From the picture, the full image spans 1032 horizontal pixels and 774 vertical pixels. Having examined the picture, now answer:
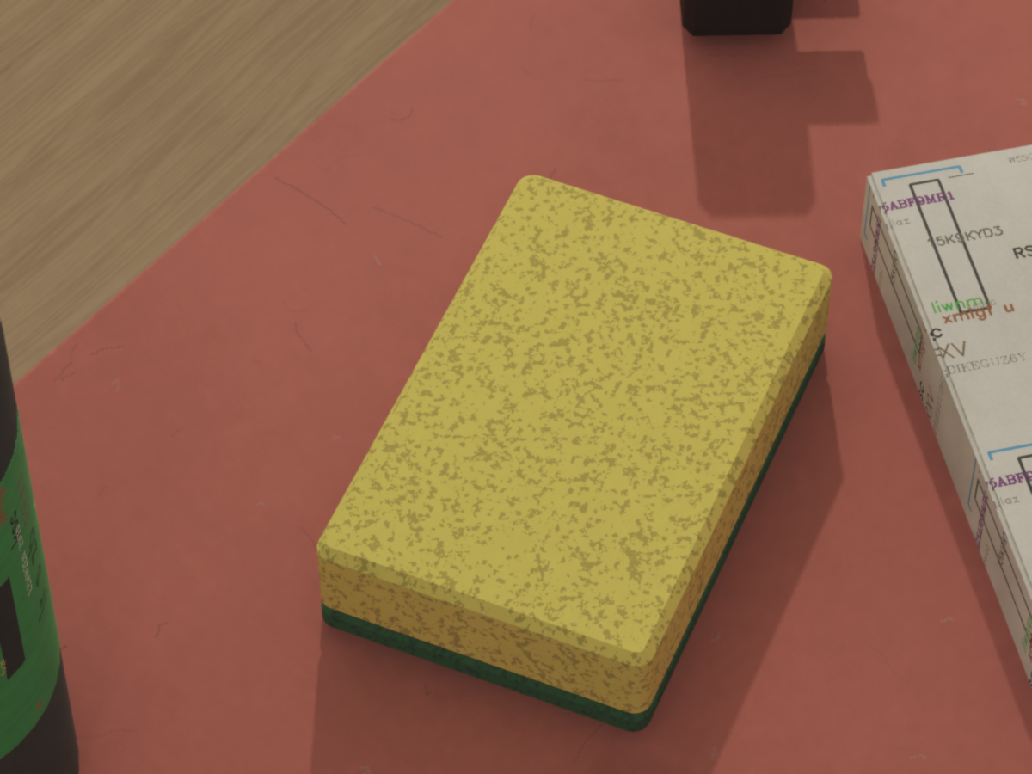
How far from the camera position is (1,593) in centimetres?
65.3

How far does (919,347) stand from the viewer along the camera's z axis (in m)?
0.785

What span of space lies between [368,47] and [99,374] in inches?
52.06

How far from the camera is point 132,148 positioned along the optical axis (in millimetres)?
2054

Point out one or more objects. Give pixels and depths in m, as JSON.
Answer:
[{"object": "sponge", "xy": [576, 451], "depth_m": 0.748}]

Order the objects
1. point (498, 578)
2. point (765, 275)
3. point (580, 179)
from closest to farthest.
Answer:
point (498, 578) → point (765, 275) → point (580, 179)

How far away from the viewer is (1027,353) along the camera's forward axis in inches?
30.37

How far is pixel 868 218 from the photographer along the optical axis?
81.0 centimetres

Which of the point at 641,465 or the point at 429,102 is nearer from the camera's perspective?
the point at 641,465

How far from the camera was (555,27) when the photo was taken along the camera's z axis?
0.862 metres

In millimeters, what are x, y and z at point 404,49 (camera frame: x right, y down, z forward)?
(-27, -82, 858)

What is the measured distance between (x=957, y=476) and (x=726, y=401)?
0.056 m

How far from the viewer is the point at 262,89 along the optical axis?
6.832 ft

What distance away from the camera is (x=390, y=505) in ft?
2.426

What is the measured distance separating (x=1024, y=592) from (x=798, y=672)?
50 mm

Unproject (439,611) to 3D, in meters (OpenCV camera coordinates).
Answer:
(-0.016, 0.046, 0.731)

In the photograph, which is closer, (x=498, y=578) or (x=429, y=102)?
(x=498, y=578)

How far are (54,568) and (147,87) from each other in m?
1.343
